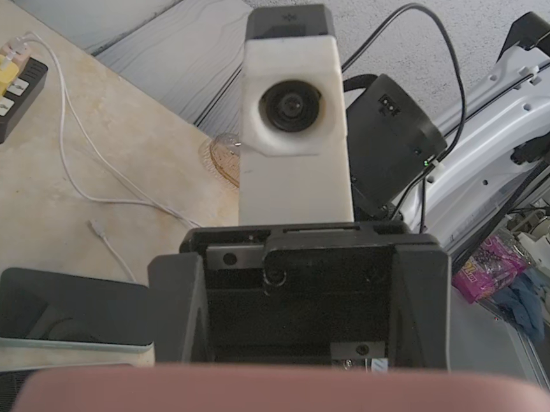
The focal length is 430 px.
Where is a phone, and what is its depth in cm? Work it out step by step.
Position in the image: (51, 309)
Opposite edges: (69, 347), (75, 276)
Span in pixels = sqrt((75 - 69)**2 + (347 - 276)**2) = 71 px
Physical span ~ 6.5 cm
Distance from the camera = focal length * physical span / span in pixels = 430 * 6.5 / 71 = 39.4 cm
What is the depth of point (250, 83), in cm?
13.1
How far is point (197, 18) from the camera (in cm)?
73.3
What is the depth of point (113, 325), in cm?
41.6
